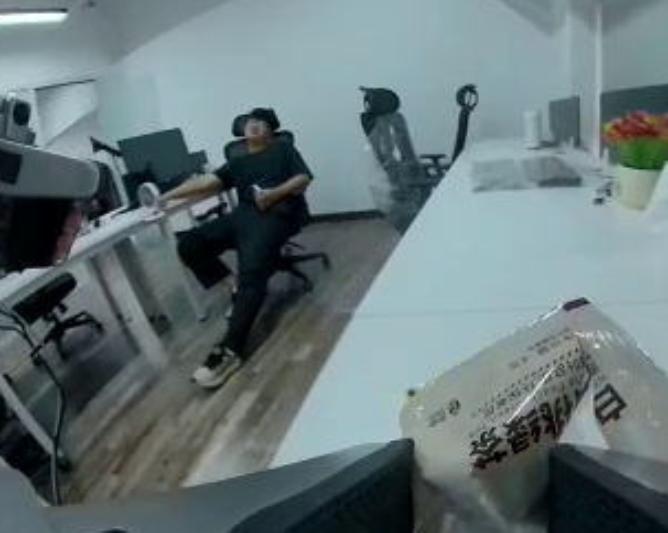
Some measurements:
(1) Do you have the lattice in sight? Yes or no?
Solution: No
(2) Which is nearer to us in this shot, point column 318, row 42 or point column 547, row 111?
Solution: point column 547, row 111
(3) Find a seated person. Give the pixel, then the depth in m. Write "absent" for anything that's not in the picture.
Solution: column 256, row 210, 2.11 meters
